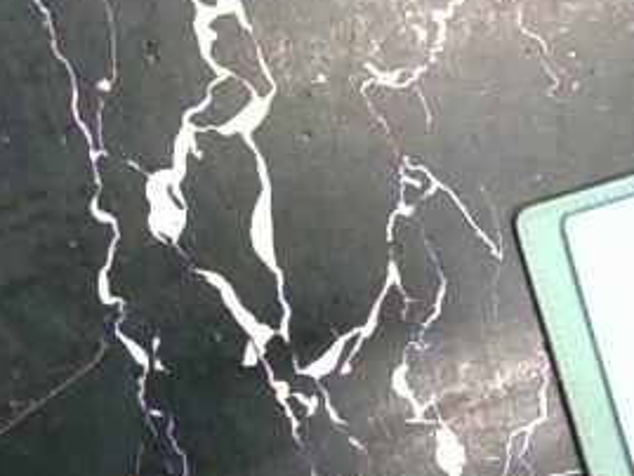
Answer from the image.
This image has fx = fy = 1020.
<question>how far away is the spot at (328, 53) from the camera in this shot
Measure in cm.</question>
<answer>About 29.9 cm from the camera.</answer>
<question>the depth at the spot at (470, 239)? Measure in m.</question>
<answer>Looks like 0.302 m.</answer>
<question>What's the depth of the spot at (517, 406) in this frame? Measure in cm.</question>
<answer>30.4 cm.</answer>
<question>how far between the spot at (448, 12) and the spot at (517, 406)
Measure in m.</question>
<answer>Around 0.119 m.</answer>
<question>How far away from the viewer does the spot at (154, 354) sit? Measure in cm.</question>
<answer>Roughly 30.3 cm.</answer>
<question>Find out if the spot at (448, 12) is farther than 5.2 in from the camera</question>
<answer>yes</answer>
